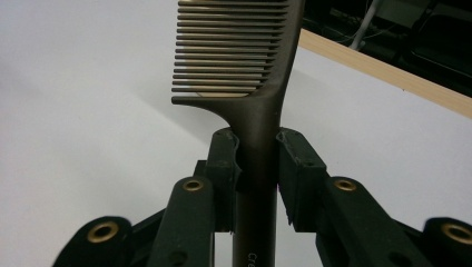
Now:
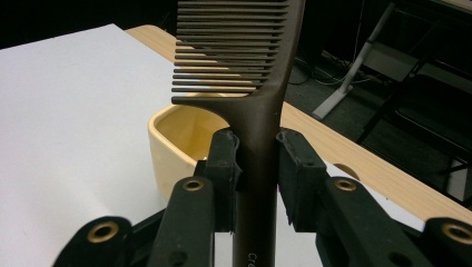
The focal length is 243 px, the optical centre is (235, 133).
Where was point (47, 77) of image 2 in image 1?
[73, 12]
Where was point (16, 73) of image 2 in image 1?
[45, 10]
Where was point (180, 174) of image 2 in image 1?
hidden
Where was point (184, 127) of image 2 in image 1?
hidden
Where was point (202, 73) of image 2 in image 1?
moved
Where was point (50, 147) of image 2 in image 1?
[87, 61]
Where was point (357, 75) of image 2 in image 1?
[369, 29]
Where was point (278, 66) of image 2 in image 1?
moved
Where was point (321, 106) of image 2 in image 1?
hidden
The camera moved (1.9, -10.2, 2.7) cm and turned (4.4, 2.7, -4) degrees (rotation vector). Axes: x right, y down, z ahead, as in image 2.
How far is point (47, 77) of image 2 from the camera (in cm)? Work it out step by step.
Same point in image 1: (73, 12)
Lens distortion: small
Without the rotation = (73, 12) rotated by (-4.4, -2.7, 4) degrees = (71, 20)
Shift in y = 20 - 77 = -57 px
Pixels from centre = 20 - 133 = -113 px
Depth = (focal length * move down - pixels from centre * move ahead) / shift = (243 * (-10.2) - (-113) * 2.7) / (-57) = (-2478.6 - (-305.1)) / (-57) = -2173.5 / (-57) = 38.1 cm
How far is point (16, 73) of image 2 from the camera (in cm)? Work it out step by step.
Same point in image 1: (45, 10)
Lens distortion: small
Without the rotation = (45, 10) rotated by (-4.4, -2.7, 4) degrees = (42, 15)
Shift in y = 15 - 73 = -58 px
Pixels from centre = 15 - 133 = -118 px
Depth = (focal length * move down - pixels from centre * move ahead) / shift = (243 * (-10.2) - (-118) * 2.7) / (-58) = (-2478.6 - (-318.6)) / (-58) = -2160 / (-58) = 37.2 cm
